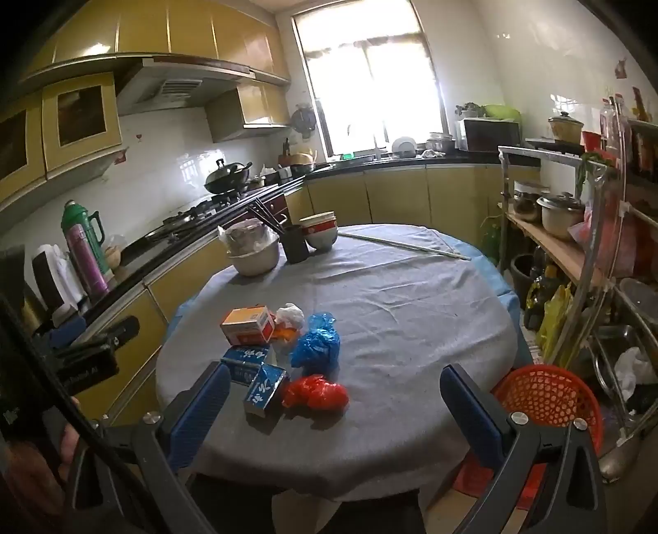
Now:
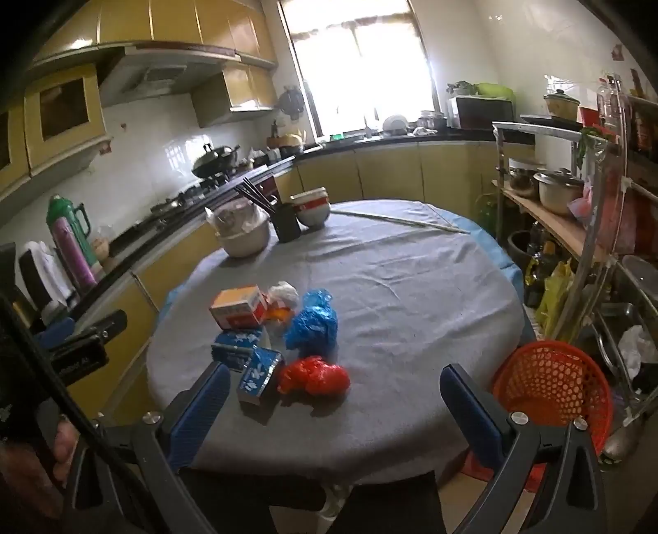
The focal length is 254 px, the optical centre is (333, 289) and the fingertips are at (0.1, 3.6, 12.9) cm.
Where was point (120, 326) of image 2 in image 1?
[131, 333]
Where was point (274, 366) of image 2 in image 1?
[279, 382]
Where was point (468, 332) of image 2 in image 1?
[461, 357]
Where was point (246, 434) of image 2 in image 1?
[249, 443]
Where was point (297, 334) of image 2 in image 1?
[301, 354]
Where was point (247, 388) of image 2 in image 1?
[254, 400]
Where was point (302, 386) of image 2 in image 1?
[304, 401]
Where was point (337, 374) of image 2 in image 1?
[337, 392]
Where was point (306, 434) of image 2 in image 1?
[305, 445]
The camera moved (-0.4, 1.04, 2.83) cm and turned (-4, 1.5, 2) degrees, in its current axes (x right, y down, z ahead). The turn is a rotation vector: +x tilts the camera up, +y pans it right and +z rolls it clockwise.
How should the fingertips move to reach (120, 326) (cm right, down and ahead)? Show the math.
Same point in image 1: (131, 333)
Lens distortion: too large to triangulate
Depth ≈ 15.3 cm
Right of the camera ≈ -17.6 cm
Down from the camera ≈ 3.1 cm
Offset = (right, down, depth) - fingertips = (-17.6, 3.1, 15.3) - (0.1, 3.6, 12.9) = (-17.7, -0.5, 2.4) cm
Between the fingers? no
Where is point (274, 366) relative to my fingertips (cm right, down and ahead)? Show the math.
Same point in image 1: (279, 382)
Lens distortion: small
Corrected for the turn = (279, 382) rotated by (4, -1.5, -2) degrees = (276, 365)
Shift in x = 276 - 274 = 2 px, too small to triangulate
Depth ≈ 29.7 cm
Right of the camera ≈ -7.3 cm
Down from the camera ≈ 9.5 cm
Offset = (right, down, depth) - fingertips = (-7.3, 9.5, 29.7) - (0.1, 3.6, 12.9) = (-7.4, 5.9, 16.8) cm
Between the fingers? no
